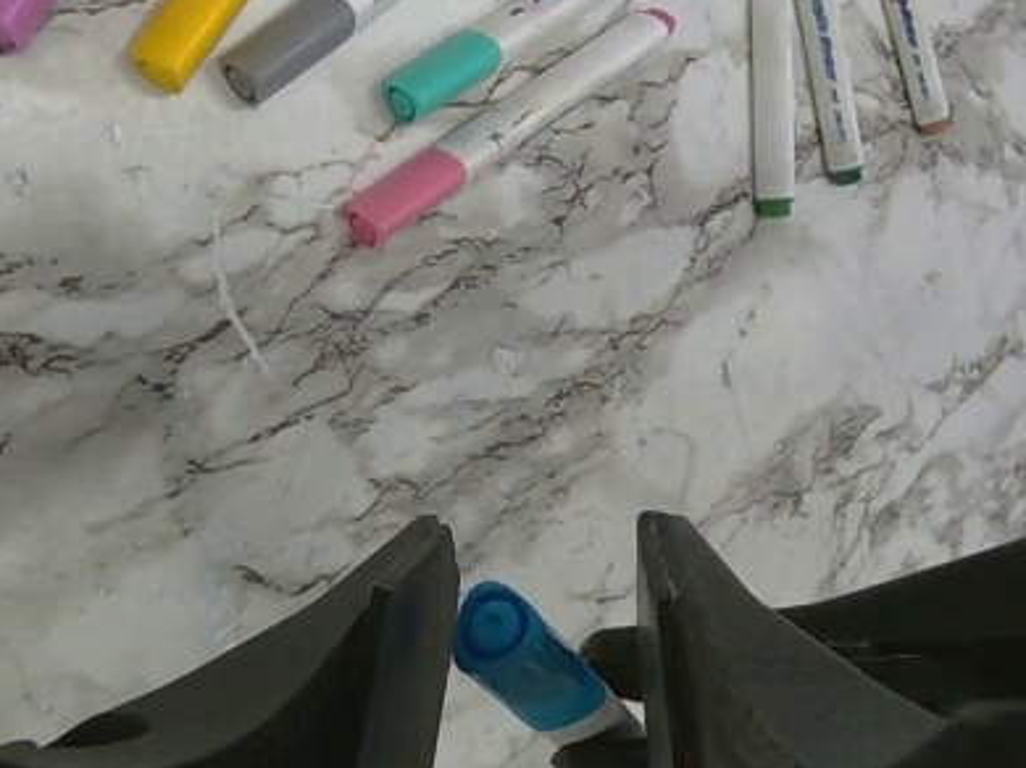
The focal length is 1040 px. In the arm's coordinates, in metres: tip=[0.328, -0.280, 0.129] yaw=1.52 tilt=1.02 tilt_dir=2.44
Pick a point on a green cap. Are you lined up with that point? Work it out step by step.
Green cap: at (453, 67)
Where the gripper would land if it went straight down: (195, 444)
Error right in the picture ≈ 0.064 m
Error up in the picture ≈ 0.087 m
Picture right, in the arm's axes = (cos(yaw), sin(yaw)) = (cos(1.52), sin(1.52)) = (0.051, 0.999)
Picture up, in the arm's axes = (-sin(yaw), cos(yaw)) = (-0.999, 0.051)
Move = error right × picture right + error up × picture up = 0.064 × (0.051, 0.999) + 0.087 × (-0.999, 0.051) = (-0.084, 0.068) m
Target = tip + move = (0.328, -0.280) + (-0.084, 0.068) = (0.244, -0.212) m
Distance to move = √((-0.084)² + 0.068²) = 0.108 m
Lined up (within 0.02 m)? 0.108 ≥ 0.02, so no
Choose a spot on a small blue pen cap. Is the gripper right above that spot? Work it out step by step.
Small blue pen cap: at (516, 658)
Where the gripper would land if it went straight down: (195, 444)
Error right in the picture ≈ -0.009 m (measured in the arm's xy plane; from this camera angle, the point appears right of the landing spot)
Error up in the picture ≈ -0.015 m
Picture right, in the arm's axes = (cos(yaw), sin(yaw)) = (cos(1.52), sin(1.52)) = (0.051, 0.999)
Picture up, in the arm's axes = (-sin(yaw), cos(yaw)) = (-0.999, 0.051)
Move = error right × picture right + error up × picture up = -0.009 × (0.051, 0.999) + (-0.015) × (-0.999, 0.051) = (0.015, -0.010) m
Target = tip + move = (0.328, -0.280) + (0.015, -0.010) = (0.343, -0.290) m
Distance to move = √(0.015² + (-0.010)²) = 0.018 m
Lined up (within 0.02 m)? 0.018 < 0.02, so yes
